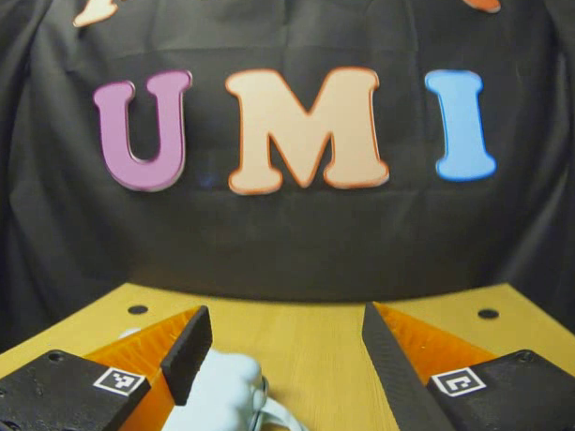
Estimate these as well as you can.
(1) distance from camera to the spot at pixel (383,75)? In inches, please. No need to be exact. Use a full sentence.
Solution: The spot at pixel (383,75) is at a depth of 22in.
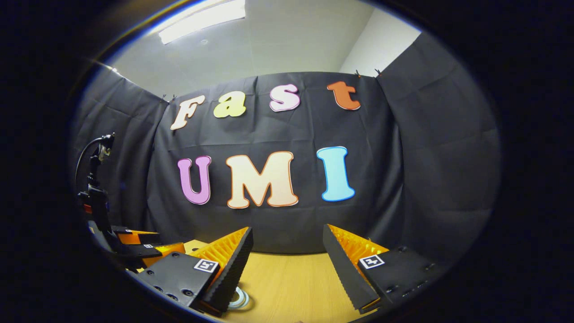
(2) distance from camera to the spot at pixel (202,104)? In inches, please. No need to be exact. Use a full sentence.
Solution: The spot at pixel (202,104) is at a depth of 34in.
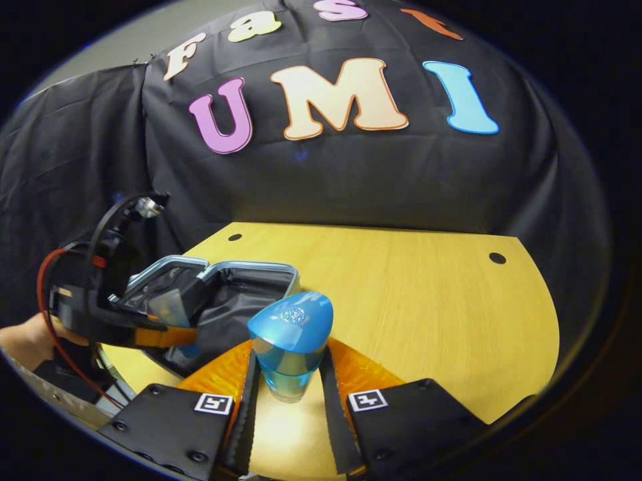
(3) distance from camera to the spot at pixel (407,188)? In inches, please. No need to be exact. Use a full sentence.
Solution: The spot at pixel (407,188) is at a depth of 24in.
